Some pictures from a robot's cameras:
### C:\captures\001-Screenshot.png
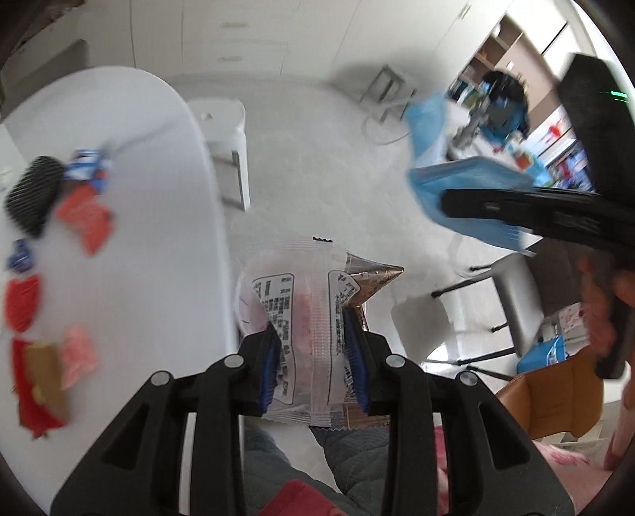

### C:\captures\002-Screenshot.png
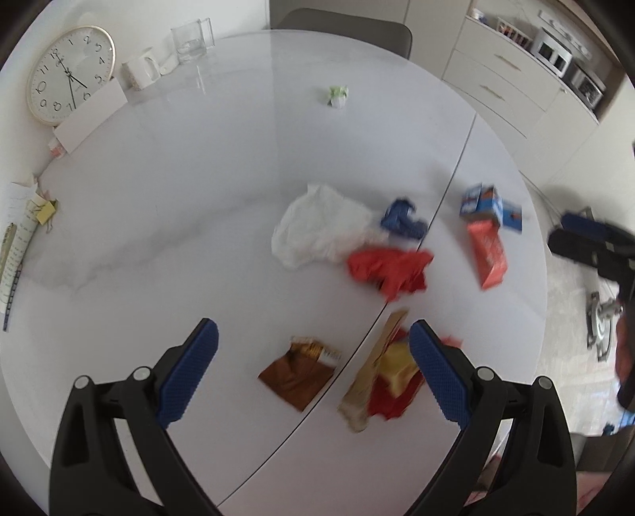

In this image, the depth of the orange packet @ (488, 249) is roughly 9 inches.
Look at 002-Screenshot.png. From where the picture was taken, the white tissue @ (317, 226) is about 10 inches away.
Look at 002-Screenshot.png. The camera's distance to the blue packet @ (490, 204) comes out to 9 inches.
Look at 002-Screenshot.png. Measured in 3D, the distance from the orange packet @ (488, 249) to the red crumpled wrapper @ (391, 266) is 6 inches.
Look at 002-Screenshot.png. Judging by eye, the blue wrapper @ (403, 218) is 9 inches from the camera.
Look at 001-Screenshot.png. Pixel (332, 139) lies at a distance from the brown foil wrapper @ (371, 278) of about 59 inches.
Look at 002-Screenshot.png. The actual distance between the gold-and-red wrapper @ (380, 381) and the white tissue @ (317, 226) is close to 6 inches.
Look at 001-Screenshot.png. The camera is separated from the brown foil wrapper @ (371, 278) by 6 inches.
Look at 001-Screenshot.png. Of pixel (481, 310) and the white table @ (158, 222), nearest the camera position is the white table @ (158, 222).
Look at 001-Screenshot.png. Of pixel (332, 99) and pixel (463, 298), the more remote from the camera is pixel (332, 99).
